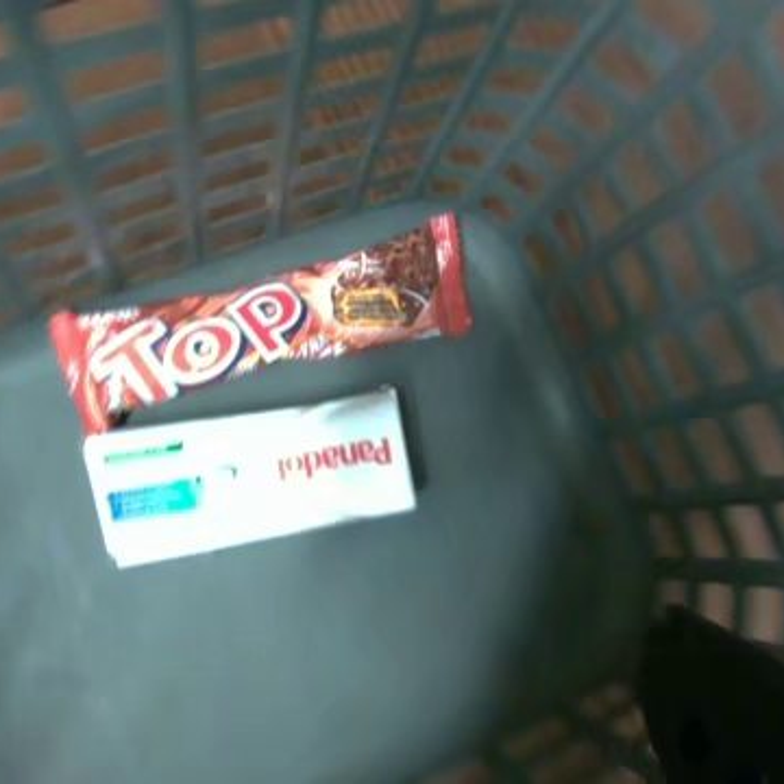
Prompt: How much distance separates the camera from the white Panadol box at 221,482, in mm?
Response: 276 mm.

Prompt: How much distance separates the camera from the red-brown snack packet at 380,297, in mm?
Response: 310 mm.

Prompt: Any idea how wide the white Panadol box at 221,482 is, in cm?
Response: 4.9 cm.

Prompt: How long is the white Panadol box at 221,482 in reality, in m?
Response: 0.123 m.

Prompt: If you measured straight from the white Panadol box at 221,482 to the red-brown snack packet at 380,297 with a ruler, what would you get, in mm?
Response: 106 mm.

